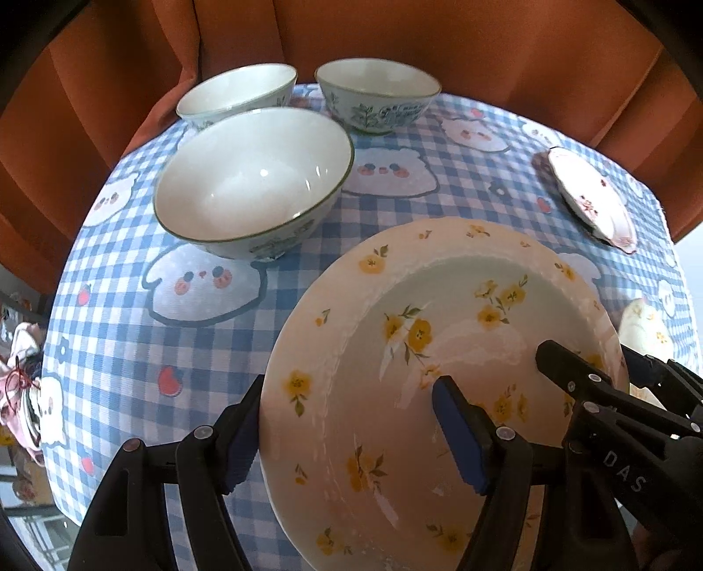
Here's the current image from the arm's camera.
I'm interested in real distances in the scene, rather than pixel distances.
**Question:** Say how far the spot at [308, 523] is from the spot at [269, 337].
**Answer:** 12.0 centimetres

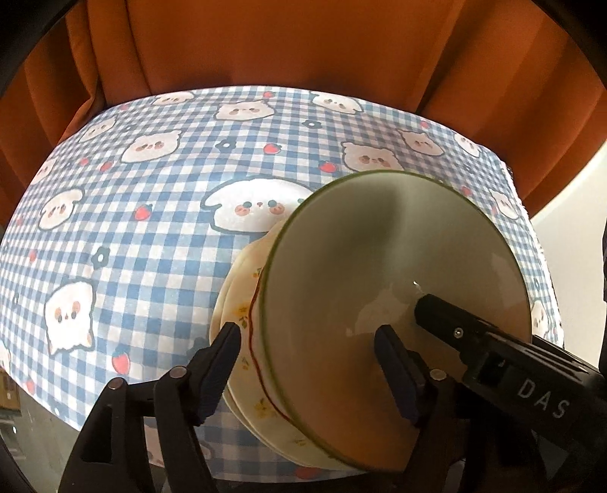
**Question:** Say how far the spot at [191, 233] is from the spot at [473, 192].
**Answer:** 45.6 centimetres

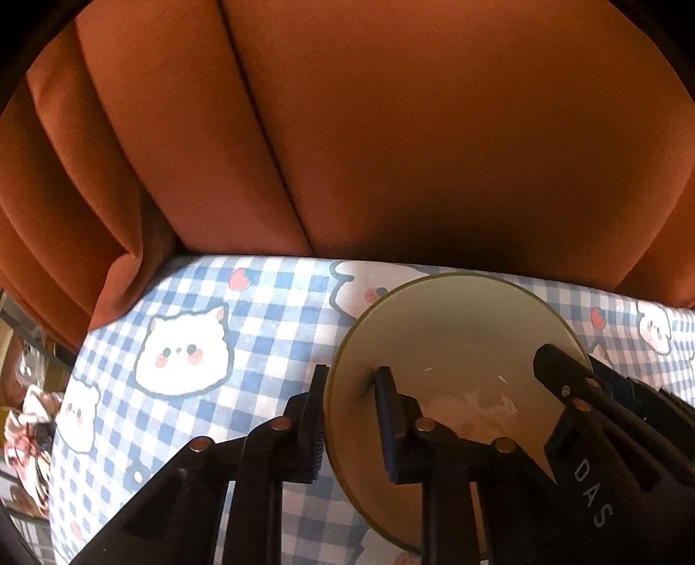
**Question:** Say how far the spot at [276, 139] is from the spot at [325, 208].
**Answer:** 6.4 centimetres

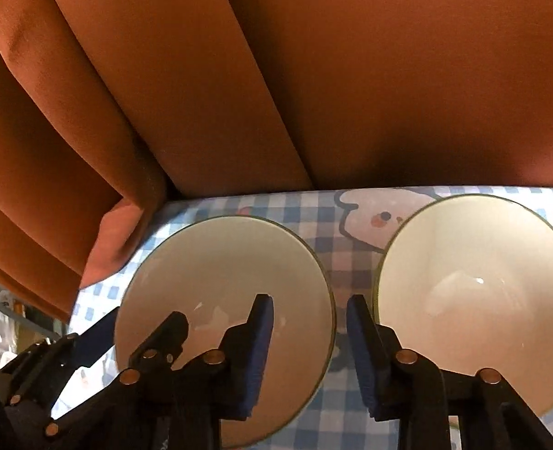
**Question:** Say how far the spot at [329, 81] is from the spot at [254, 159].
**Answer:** 8.9 centimetres

